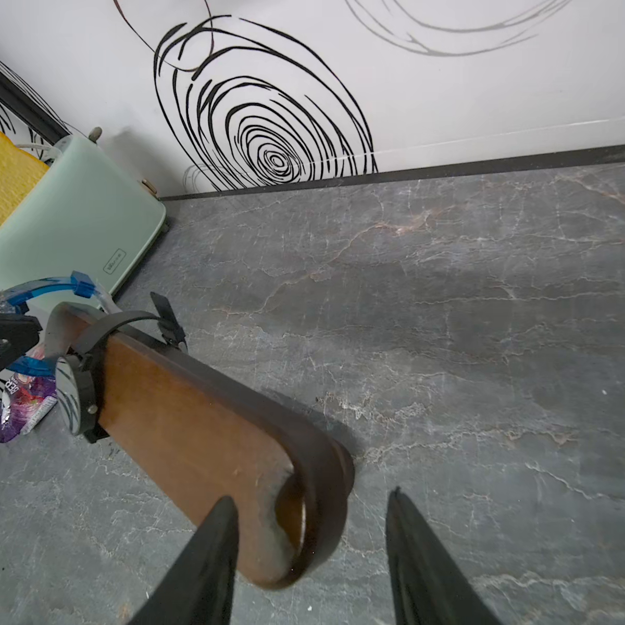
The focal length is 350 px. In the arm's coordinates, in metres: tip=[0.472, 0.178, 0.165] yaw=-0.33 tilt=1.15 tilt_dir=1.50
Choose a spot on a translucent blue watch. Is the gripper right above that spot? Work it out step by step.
Translucent blue watch: at (61, 284)
Where the gripper would land: (314, 510)
Error right in the image ≈ -0.190 m
Error up in the image ≈ 0.137 m
Image right, in the arm's axes = (cos(yaw), sin(yaw)) = (cos(-0.33), sin(-0.33)) = (0.946, -0.324)
Image up, in the arm's axes = (-sin(yaw), cos(yaw)) = (0.324, 0.946)
Move = error right × image right + error up × image up = -0.190 × (0.946, -0.324) + 0.137 × (0.324, 0.946) = (-0.135, 0.191) m
New position = tip + move = (0.472, 0.178) + (-0.135, 0.191) = (0.337, 0.369) m
Length of the move = √((-0.135)² + 0.191²) = 0.234 m
Lined up (within 0.02 m)? 0.234 ≥ 0.02, so no
